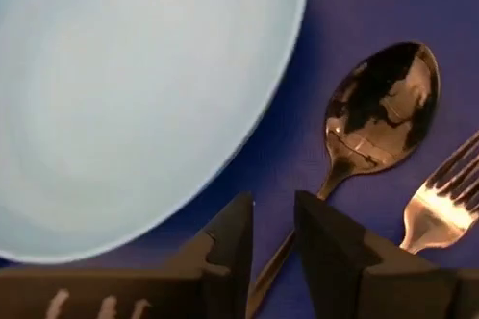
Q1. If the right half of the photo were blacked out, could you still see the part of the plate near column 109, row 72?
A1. Yes

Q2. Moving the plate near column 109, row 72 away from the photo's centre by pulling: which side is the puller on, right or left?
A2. Left

